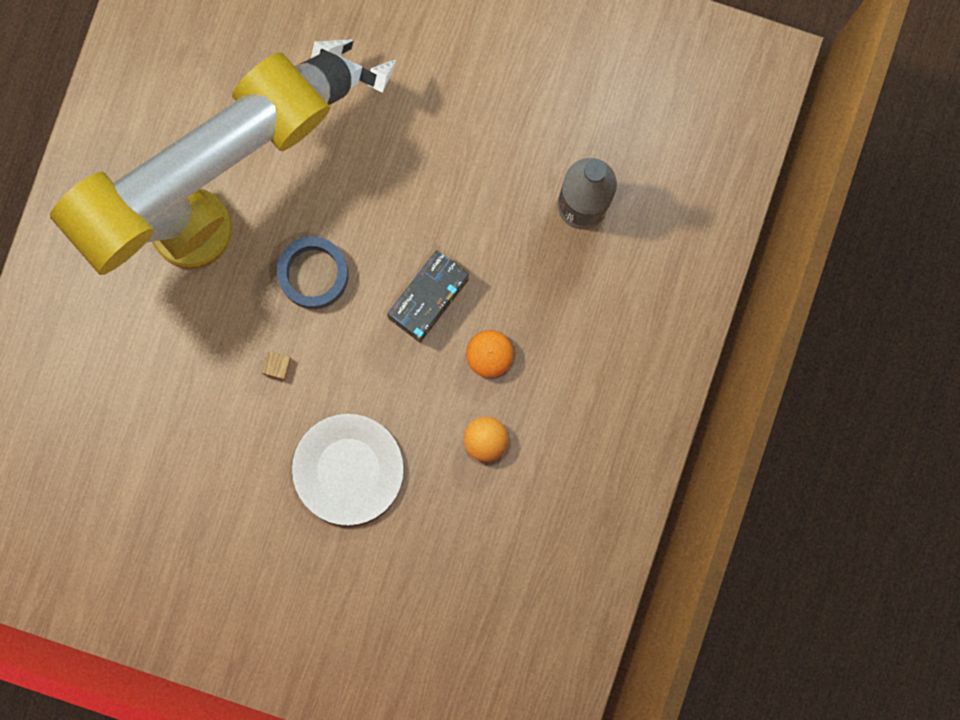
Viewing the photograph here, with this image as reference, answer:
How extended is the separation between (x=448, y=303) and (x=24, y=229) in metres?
0.65

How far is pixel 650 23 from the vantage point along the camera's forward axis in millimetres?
3242

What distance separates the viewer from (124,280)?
3199 millimetres

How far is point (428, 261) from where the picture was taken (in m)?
3.13

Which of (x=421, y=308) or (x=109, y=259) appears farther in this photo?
(x=421, y=308)

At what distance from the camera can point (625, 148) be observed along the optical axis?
10.581ft

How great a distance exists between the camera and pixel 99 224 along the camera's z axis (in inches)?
107.34

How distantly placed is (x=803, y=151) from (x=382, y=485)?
31.55 inches

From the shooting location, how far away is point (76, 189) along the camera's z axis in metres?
2.73

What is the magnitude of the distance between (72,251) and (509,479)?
74.1 cm

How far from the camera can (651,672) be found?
2875 millimetres

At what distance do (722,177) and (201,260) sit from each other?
2.606 feet

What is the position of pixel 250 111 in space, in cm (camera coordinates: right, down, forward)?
(-30.8, -33.3, 285.2)

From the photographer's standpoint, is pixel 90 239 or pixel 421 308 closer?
pixel 90 239

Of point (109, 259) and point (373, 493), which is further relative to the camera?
point (373, 493)

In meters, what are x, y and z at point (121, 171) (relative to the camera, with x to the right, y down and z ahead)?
(-0.541, -0.285, 3.213)

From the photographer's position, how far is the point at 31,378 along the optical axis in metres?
3.19
